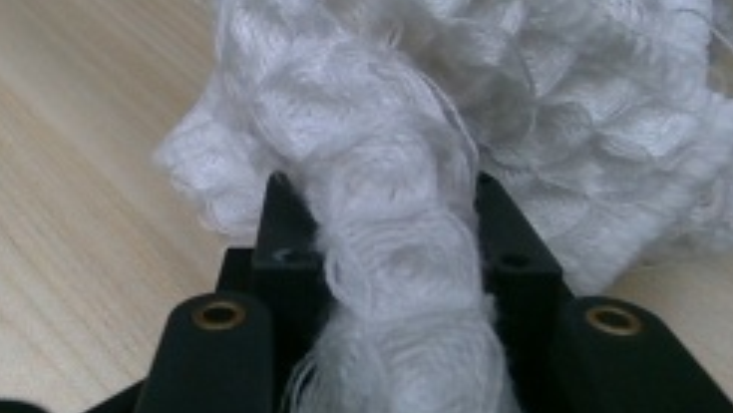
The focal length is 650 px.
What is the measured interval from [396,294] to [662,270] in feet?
0.255

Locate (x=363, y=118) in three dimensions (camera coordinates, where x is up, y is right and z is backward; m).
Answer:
(0.011, -0.001, -0.082)

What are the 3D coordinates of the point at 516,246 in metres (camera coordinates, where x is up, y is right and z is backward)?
(-0.005, 0.018, -0.081)

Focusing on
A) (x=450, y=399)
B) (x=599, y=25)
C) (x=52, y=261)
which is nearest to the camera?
(x=450, y=399)

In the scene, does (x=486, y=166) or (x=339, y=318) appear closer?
(x=339, y=318)

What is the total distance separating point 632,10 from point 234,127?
6.0cm

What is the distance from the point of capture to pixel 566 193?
101mm

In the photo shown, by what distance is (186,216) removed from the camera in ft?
0.455

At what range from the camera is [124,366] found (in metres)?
0.123

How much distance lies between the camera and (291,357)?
78 mm

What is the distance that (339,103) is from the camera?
8.3 centimetres

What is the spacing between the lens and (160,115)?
15.2 centimetres

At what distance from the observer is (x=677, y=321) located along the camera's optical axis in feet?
0.426

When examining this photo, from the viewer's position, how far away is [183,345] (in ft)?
0.214

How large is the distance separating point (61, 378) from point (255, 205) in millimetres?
58

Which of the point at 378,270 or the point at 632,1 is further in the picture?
the point at 632,1

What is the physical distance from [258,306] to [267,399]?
0.048 feet
